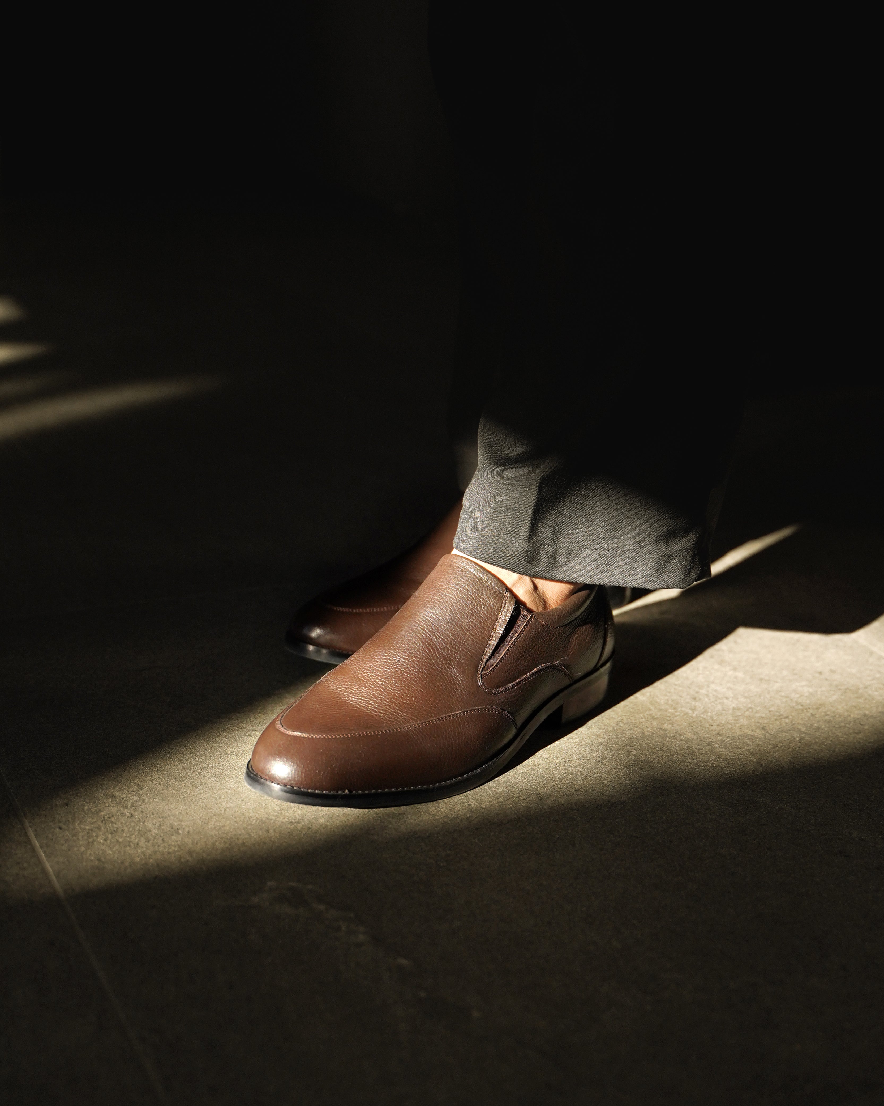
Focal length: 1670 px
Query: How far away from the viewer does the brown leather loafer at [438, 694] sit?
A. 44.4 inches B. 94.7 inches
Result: A
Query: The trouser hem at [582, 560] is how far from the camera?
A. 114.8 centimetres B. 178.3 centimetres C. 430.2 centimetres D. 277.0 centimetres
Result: A
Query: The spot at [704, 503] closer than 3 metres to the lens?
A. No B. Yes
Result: B
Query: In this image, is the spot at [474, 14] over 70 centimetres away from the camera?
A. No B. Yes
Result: B
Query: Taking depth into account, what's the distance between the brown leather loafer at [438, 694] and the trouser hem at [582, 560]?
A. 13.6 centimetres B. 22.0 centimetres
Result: A
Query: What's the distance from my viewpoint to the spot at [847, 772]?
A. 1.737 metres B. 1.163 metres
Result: B
